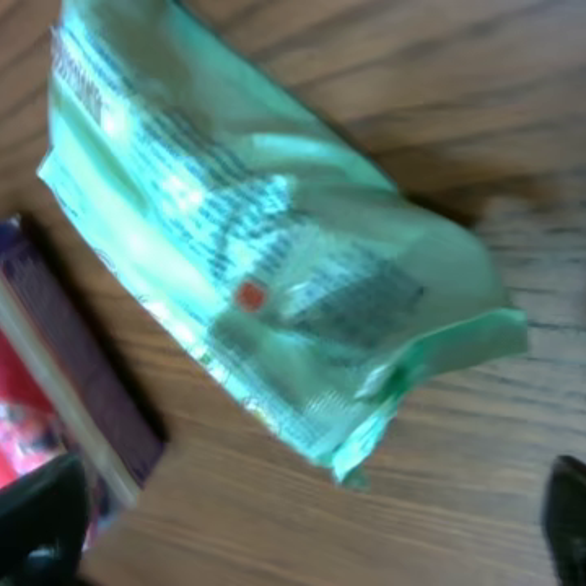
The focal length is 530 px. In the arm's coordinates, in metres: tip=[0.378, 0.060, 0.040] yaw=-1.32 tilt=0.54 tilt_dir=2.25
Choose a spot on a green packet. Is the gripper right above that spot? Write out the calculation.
Green packet: at (327, 293)
Going straight down, the gripper lands at: (346, 431)
Offset right in the image ~ -0.009 m
Offset up in the image ~ 0.025 m
Image right, in the arm's axes = (cos(yaw), sin(yaw)) = (cos(-1.32), sin(-1.32)) = (0.248, -0.969)
Image up, in the arm's axes = (-sin(yaw), cos(yaw)) = (0.969, 0.248)
Move = offset right * image right + offset up * image up = -0.009 * (0.248, -0.969) + 0.025 * (0.969, 0.248) = (0.022, 0.015) m
New position = tip + move = (0.378, 0.060) + (0.022, 0.015) = (0.400, 0.075) m
Length of the move = sqrt(0.022**2 + 0.015**2) = 0.027 m
Lined up (within 0.02 m)? 0.027 >= 0.02, so no
